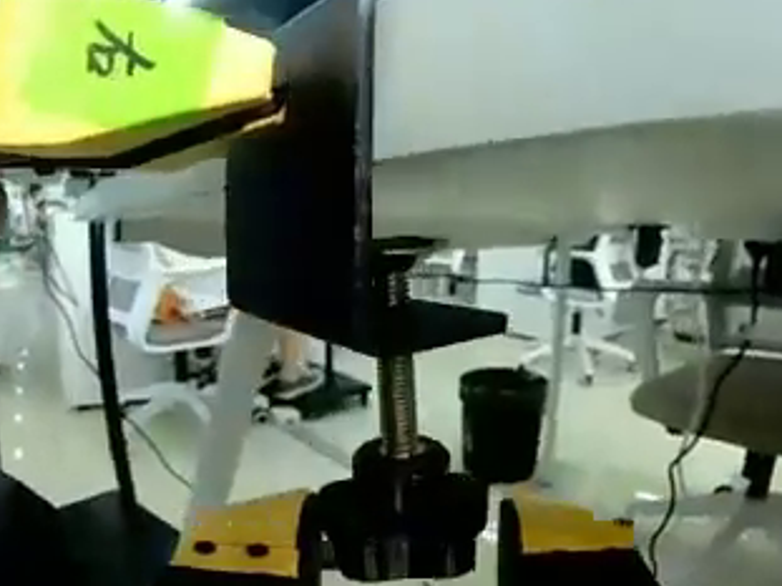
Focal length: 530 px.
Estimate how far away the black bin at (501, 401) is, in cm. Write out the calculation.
Actual size ≈ 21.5 cm
Opposite edges: (463, 426), (539, 426)
Size in the image = 539 - 463 = 76 px
Distance = focal length * actual size / size in the image = 530 * 21.5 / 76 = 149.9 cm
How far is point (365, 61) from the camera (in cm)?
6.8
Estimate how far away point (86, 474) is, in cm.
123.8
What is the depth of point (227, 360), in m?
0.69
